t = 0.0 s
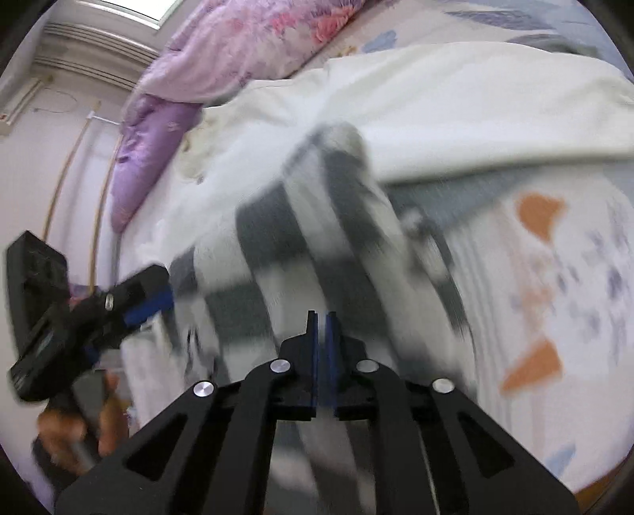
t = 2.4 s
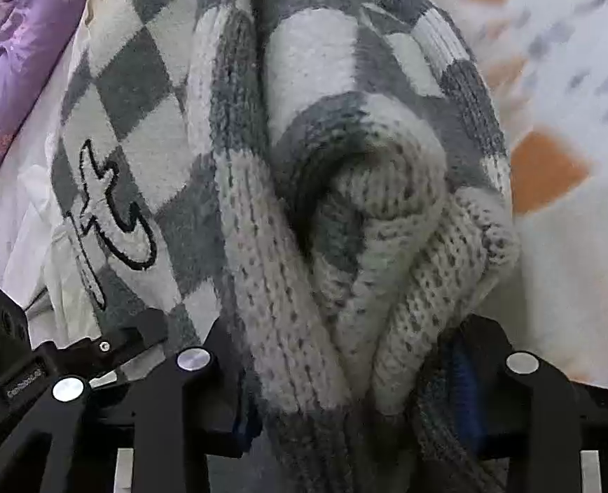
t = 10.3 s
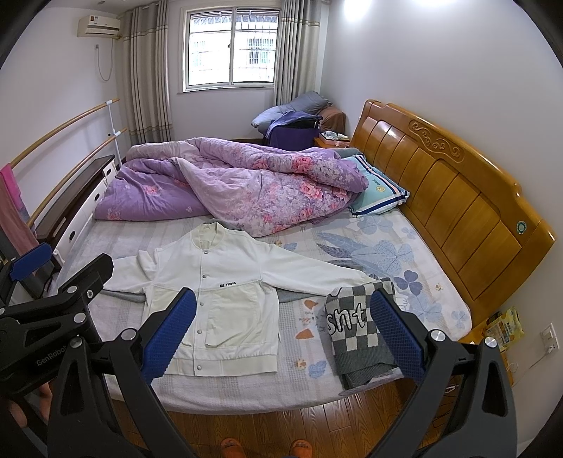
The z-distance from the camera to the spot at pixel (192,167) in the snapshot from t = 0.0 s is 49.1 cm.
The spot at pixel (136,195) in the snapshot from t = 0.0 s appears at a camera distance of 74.6 cm.
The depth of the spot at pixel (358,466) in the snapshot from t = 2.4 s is 8.1 cm.
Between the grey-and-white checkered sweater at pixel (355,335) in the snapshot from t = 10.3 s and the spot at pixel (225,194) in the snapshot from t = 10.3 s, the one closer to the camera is the grey-and-white checkered sweater at pixel (355,335) in the snapshot from t = 10.3 s.
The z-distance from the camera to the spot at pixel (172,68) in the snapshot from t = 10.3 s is 223.0 cm.
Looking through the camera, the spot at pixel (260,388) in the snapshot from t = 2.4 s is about 8.0 cm away.
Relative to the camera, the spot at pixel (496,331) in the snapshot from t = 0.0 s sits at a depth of 16.0 cm.
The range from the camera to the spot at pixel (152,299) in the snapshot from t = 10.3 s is 68.8 cm.
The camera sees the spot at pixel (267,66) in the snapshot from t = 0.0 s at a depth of 37.1 cm.
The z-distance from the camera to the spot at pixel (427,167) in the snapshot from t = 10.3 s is 103.5 cm.
